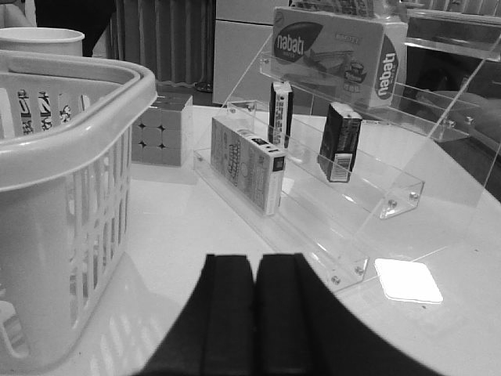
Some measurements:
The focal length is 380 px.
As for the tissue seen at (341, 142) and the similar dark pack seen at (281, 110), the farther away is the similar dark pack.
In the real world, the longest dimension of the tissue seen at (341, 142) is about 8.1 cm.
